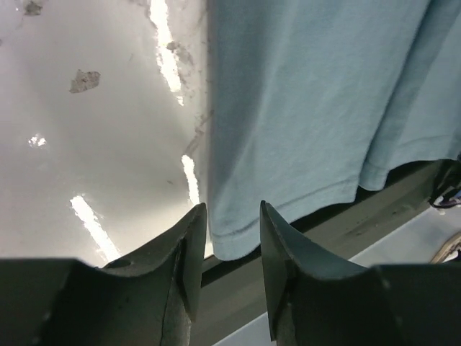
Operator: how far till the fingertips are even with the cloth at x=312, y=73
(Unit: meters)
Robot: Approx. 0.052 m.
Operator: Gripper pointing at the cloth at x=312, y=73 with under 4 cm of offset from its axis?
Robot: No.
